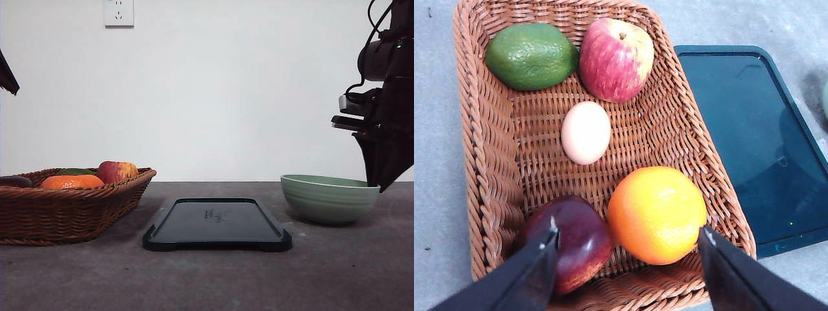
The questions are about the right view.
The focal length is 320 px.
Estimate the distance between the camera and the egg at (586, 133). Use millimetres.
272 millimeters.

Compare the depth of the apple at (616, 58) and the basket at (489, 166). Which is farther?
The apple.

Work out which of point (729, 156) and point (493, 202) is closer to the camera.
Point (493, 202).

